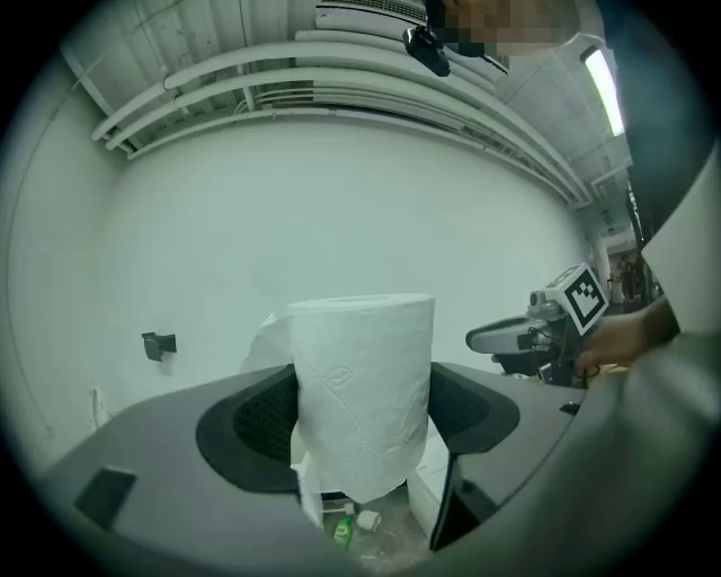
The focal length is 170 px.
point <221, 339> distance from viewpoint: 688 millimetres
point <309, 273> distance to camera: 801 millimetres
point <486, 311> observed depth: 954 millimetres
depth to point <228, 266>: 734 millimetres
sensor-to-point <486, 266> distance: 994 millimetres
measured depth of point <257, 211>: 792 millimetres
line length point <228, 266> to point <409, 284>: 947 millimetres
